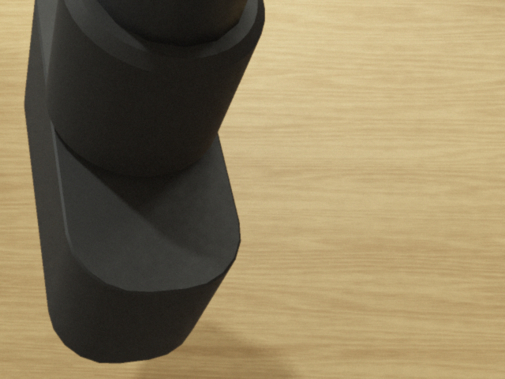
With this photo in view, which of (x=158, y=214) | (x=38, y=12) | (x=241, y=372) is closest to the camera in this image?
(x=158, y=214)

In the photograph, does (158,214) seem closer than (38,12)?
Yes

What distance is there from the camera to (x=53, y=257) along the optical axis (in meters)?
0.260

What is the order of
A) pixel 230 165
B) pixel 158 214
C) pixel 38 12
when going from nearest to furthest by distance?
pixel 158 214 → pixel 38 12 → pixel 230 165

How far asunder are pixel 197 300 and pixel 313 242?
234 mm

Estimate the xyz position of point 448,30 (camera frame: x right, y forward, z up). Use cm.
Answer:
(11.7, 50.4, 9.5)

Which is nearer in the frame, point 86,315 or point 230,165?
point 86,315

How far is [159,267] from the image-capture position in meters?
0.236

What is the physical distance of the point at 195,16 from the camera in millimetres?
199

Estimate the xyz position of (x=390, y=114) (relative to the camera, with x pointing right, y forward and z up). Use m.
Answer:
(0.080, 0.492, 0.044)

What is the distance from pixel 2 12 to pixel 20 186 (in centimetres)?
11.6

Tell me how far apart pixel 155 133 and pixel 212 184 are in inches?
1.32

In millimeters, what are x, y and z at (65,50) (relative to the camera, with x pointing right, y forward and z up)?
(-48, 218, 36)

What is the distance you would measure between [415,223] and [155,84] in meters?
0.291

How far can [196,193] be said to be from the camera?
0.251 meters

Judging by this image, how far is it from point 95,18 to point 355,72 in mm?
313

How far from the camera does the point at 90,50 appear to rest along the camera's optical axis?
207 mm

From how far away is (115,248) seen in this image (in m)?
0.235

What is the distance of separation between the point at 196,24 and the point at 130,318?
0.298 feet

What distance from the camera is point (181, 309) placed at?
0.247 metres

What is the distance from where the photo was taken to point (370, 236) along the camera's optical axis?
0.472m

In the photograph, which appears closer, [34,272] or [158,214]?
[158,214]

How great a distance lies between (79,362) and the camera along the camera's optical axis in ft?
1.523
